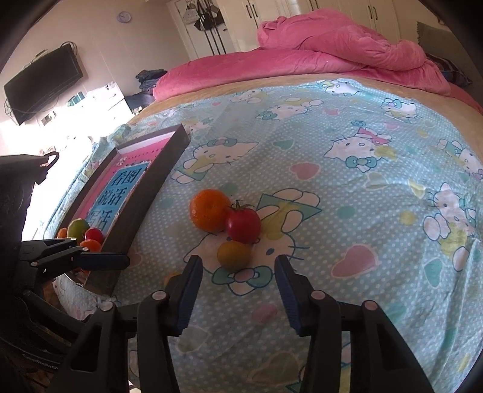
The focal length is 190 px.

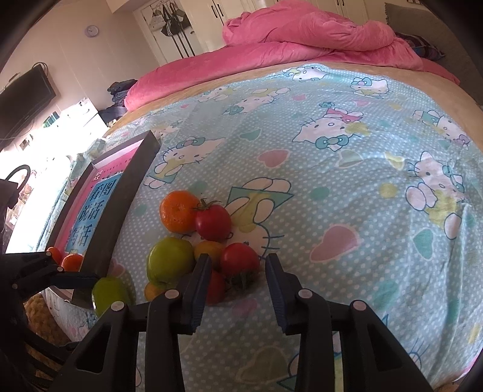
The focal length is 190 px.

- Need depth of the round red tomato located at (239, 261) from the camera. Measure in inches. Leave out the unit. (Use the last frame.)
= 4.7
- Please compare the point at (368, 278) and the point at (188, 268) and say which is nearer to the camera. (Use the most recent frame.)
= point at (368, 278)
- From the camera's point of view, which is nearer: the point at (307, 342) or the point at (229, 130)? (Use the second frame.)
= point at (307, 342)
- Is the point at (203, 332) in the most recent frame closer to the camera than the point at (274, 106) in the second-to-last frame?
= Yep
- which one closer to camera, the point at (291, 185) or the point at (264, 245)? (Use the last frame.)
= point at (264, 245)
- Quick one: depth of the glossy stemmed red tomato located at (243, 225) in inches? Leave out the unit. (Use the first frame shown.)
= 5.9
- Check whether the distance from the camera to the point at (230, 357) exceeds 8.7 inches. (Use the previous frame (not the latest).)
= Nope
